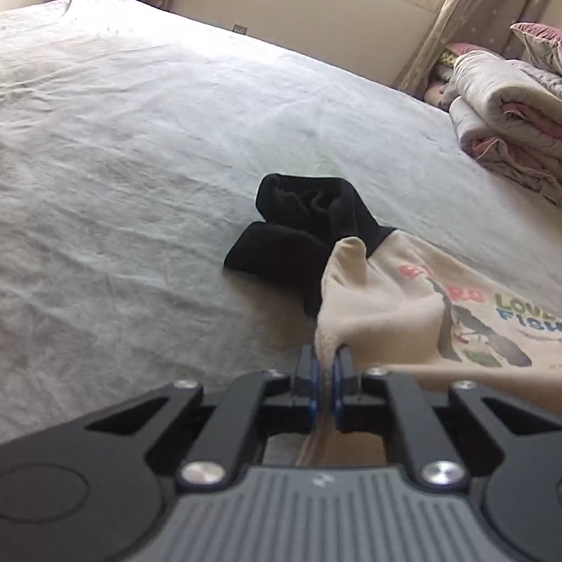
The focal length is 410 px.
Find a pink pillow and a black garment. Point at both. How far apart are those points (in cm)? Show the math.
Pink pillow: pixel (557, 52), depth ≈ 104.1 cm
Black garment: pixel (307, 213), depth ≈ 37.3 cm
Offset across the image ≈ 99.0 cm
Depth offset = 104.1 - 37.3 = 66.8 cm
Distance = √(offset across the image² + depth offset²) = √(99.0² + 66.8²) = 119.4 cm
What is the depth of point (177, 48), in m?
0.897
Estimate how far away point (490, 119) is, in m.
0.978
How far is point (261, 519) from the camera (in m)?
0.050
